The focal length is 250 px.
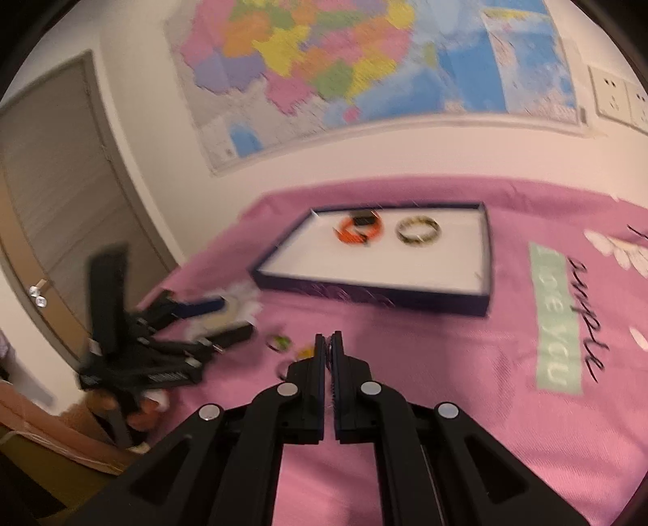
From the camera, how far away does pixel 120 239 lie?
98.4 centimetres

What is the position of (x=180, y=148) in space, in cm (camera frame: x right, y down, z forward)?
(-53.1, -48.1, 69.8)

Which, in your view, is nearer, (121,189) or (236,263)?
(236,263)

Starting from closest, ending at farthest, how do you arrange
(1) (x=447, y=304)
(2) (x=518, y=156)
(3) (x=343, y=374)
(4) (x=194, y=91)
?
(3) (x=343, y=374), (1) (x=447, y=304), (2) (x=518, y=156), (4) (x=194, y=91)

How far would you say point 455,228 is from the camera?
0.312 metres

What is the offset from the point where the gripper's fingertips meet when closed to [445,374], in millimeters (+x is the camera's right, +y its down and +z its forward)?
(94, 39, 42)

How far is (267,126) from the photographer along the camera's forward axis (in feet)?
1.603

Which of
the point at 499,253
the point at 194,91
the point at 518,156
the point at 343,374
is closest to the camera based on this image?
the point at 343,374

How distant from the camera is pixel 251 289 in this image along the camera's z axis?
35.8 cm

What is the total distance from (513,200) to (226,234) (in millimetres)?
643

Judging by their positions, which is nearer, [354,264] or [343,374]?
[343,374]

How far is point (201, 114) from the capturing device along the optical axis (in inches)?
21.42

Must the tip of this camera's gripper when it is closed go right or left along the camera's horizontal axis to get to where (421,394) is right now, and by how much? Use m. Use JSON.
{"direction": "right", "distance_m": 0.073}

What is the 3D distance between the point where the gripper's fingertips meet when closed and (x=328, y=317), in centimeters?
13.7

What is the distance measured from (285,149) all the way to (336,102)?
178mm

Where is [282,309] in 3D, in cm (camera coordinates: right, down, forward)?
(-5.3, 3.6, 29.9)

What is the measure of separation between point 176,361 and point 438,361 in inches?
8.05

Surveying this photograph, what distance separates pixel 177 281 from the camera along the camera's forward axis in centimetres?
47.3

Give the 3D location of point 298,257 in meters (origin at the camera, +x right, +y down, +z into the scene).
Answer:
(-0.042, -0.035, 0.384)

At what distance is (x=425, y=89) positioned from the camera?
290 millimetres

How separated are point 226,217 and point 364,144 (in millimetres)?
587

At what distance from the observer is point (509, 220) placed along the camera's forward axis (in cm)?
27.4

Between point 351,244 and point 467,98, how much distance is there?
31.2cm

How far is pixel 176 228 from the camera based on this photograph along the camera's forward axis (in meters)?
1.139

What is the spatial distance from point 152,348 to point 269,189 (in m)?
0.552

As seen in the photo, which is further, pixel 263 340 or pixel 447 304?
pixel 263 340

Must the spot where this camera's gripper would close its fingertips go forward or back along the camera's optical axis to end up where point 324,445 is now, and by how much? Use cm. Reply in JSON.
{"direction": "forward", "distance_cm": 2.8}
